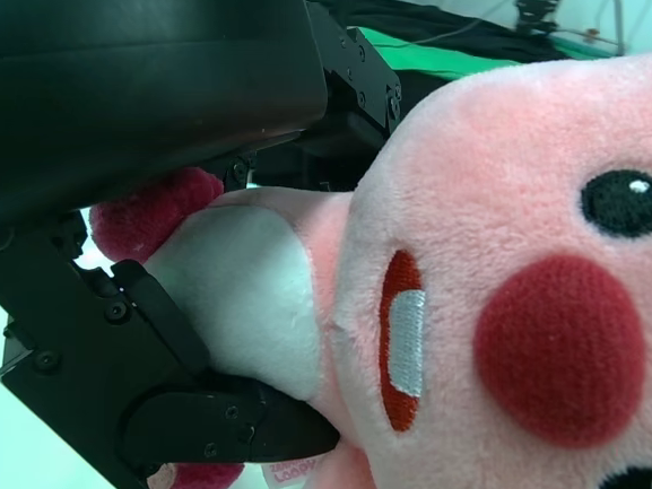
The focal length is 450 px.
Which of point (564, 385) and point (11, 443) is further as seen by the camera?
point (11, 443)

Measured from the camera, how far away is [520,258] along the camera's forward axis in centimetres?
6.5

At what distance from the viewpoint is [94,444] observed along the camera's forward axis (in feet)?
0.26

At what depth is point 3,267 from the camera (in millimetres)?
68

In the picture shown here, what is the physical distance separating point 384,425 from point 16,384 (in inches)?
2.35

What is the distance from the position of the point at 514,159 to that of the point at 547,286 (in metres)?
0.02

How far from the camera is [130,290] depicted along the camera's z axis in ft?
0.26

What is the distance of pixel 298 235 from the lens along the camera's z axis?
0.09m

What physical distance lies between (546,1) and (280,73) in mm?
1172

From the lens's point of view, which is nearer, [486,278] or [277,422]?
[486,278]

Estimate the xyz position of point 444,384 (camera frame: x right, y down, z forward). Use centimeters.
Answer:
(1.8, 2.1, 6.9)

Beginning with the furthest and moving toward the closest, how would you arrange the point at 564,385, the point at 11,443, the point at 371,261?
1. the point at 11,443
2. the point at 371,261
3. the point at 564,385

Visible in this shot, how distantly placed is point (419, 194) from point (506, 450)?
4.0 centimetres

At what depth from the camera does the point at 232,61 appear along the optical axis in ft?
0.23

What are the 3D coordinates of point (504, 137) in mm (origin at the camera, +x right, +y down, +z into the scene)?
(28, -17, 70)

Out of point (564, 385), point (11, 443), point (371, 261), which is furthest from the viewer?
point (11, 443)

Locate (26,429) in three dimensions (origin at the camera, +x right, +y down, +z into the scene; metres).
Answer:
(-0.150, 0.093, 0.227)

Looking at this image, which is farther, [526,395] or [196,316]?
[196,316]

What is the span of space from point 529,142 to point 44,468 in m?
0.26

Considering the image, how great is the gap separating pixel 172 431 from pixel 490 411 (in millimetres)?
56

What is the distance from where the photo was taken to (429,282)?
0.07m

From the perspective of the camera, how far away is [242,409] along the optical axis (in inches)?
3.45

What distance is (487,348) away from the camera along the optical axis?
0.07 metres
